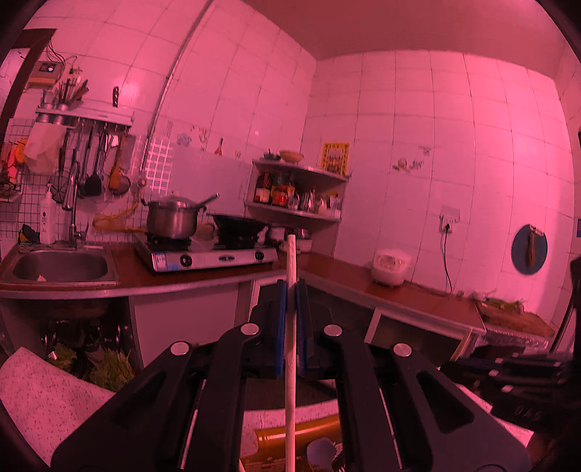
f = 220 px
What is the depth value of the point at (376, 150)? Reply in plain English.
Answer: The camera is 159cm from the point at (376, 150).
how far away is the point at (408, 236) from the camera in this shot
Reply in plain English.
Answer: 144cm, roughly.
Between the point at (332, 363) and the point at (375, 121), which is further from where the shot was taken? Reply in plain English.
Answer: Looks like the point at (375, 121).
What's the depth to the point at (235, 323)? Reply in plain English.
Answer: About 112cm.
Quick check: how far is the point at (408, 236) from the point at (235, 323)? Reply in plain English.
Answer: It comes to 127cm.
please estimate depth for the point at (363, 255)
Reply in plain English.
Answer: Maybe 165cm.
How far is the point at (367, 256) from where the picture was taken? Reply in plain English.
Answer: It's roughly 163cm from the lens.
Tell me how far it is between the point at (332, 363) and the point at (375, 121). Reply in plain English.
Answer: I get 192cm.
